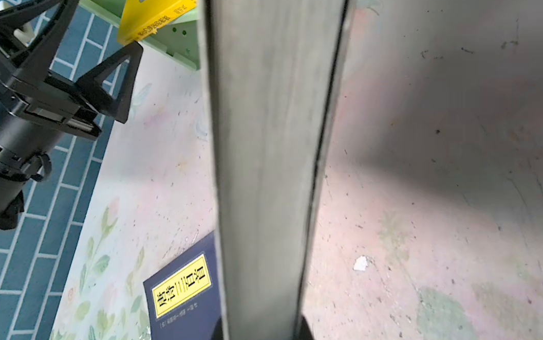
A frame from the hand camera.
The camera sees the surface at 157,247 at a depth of 46cm.
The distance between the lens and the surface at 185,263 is 38cm.
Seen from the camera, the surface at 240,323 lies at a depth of 6cm.
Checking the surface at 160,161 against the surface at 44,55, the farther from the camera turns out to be the surface at 160,161.
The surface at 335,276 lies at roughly 28cm from the camera.
